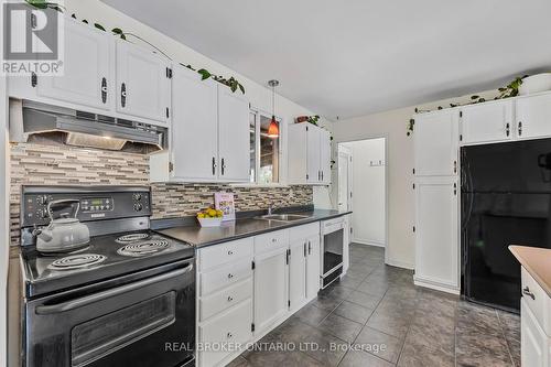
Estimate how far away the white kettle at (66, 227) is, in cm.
124.6
